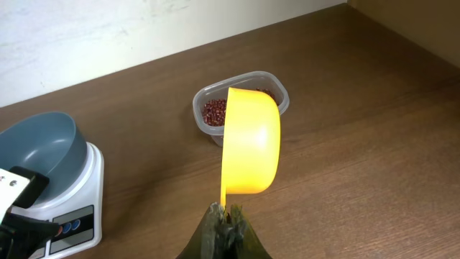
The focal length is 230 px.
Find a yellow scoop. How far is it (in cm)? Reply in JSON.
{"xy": [251, 133], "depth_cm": 9.4}
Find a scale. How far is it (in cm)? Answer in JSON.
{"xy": [72, 211], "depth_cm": 37.5}
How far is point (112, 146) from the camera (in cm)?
48.3
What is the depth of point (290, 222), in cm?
33.3
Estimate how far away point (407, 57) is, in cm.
51.7
